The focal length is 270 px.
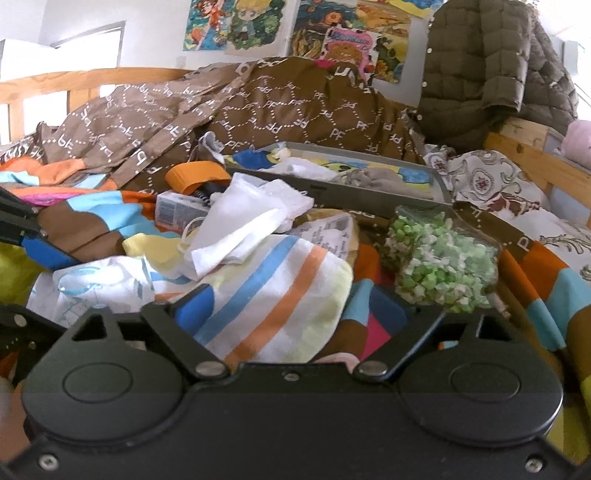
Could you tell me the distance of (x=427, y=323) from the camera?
0.073 metres

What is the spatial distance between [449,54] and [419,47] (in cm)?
27.8

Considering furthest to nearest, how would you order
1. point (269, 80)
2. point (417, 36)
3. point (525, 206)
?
point (417, 36) → point (269, 80) → point (525, 206)

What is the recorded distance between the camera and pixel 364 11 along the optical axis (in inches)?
30.65

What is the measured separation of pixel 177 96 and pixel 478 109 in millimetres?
783

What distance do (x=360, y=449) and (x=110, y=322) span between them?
7.7 centimetres

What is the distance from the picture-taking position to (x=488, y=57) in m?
0.491

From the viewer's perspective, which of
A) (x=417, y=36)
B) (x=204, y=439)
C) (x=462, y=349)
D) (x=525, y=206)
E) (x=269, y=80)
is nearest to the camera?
(x=204, y=439)

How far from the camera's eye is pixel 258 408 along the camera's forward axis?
0.143 ft

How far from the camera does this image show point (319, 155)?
1.701ft

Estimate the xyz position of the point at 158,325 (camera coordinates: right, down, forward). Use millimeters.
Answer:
(-41, 28, 72)

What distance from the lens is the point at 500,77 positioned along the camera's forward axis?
19.26 inches

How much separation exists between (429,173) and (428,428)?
0.538 meters

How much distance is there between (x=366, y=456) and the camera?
0.105ft

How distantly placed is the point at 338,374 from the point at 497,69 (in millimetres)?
828

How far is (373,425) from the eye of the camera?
1.52 inches

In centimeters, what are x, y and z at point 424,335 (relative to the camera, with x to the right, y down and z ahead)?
(3.6, 2.9, 6.8)

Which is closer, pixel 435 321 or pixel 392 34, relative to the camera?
pixel 435 321

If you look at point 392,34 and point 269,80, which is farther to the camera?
point 392,34

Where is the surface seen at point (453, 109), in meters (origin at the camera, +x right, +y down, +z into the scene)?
(0.454, -0.353, 0.637)

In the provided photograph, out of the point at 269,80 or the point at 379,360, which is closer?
the point at 379,360

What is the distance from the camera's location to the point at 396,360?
2.26 inches

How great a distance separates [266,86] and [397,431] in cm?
65.5
